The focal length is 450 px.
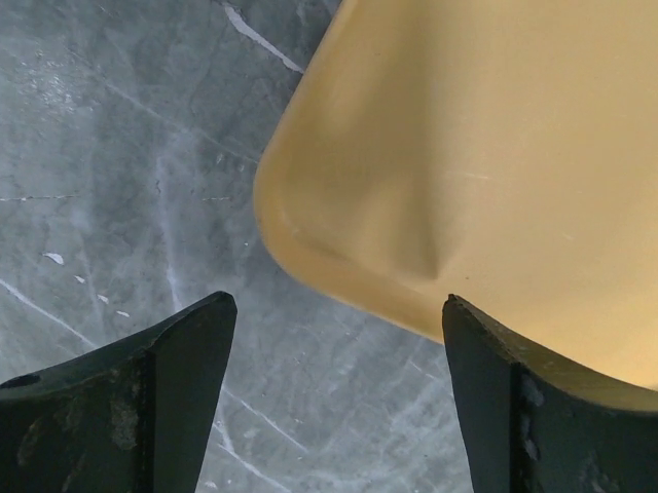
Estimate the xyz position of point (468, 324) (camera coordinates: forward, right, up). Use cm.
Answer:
(11.3, 3.6, -2.0)

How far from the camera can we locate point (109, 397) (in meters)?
0.08

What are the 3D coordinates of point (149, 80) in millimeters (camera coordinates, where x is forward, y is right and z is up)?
(126, -50, 46)

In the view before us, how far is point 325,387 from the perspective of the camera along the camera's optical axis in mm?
194

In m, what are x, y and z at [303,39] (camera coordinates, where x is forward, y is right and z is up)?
(0.120, -0.007, 0.056)

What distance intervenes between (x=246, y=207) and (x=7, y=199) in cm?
7.4

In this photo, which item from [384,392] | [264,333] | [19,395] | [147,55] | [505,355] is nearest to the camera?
[19,395]

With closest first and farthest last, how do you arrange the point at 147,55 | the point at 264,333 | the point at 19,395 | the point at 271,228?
the point at 19,395
the point at 147,55
the point at 271,228
the point at 264,333

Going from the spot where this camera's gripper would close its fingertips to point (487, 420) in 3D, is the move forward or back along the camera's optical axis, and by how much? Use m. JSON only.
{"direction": "back", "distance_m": 0.053}

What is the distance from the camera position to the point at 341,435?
212 millimetres

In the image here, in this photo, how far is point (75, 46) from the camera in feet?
0.40

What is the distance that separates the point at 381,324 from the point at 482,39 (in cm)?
10.6

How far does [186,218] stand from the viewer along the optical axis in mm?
149

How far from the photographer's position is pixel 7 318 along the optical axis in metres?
0.17

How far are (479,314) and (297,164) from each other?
7.0 centimetres

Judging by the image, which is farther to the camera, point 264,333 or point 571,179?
point 264,333

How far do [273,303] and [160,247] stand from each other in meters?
0.04

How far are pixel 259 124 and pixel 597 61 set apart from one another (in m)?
0.10

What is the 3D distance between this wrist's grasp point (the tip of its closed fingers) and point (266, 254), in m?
0.03

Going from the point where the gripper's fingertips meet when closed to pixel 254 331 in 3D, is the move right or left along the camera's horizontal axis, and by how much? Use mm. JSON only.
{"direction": "left", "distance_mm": 32}

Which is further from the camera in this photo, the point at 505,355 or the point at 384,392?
the point at 384,392

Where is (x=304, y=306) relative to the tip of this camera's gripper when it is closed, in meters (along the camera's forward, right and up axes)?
(0.020, -0.012, -0.004)

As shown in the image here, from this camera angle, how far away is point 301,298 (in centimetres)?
16.7

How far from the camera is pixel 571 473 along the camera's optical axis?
2.36 inches

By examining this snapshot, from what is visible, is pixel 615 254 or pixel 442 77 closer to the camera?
pixel 442 77

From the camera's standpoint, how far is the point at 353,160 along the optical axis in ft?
0.45
